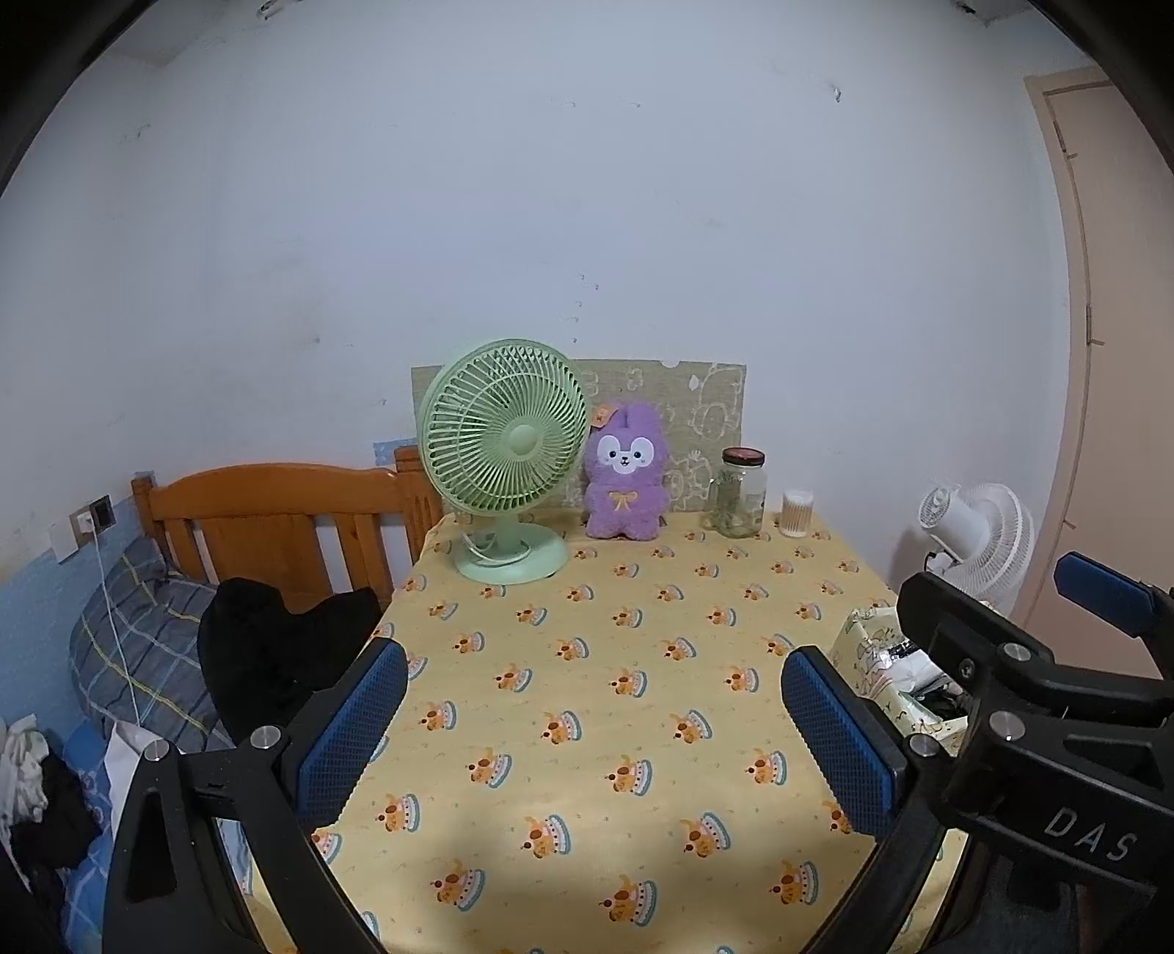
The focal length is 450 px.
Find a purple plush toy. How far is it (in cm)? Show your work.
Pixel: (625, 455)
Edges: (625, 405), (628, 537)
Span in the image = √((628 − 625)² + (537 − 405)²) = 132 px
Real span ≈ 22.1 cm
Distance from the camera = focal length × real span ÷ span in the image = 450 × 22.1 ÷ 132 = 75.3 cm
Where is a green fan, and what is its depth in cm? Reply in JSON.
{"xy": [503, 415], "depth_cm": 49.1}
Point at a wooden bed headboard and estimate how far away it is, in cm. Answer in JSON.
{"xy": [254, 511], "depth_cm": 79.4}
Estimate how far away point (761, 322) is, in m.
0.710
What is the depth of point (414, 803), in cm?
28.6
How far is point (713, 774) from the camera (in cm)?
31.8
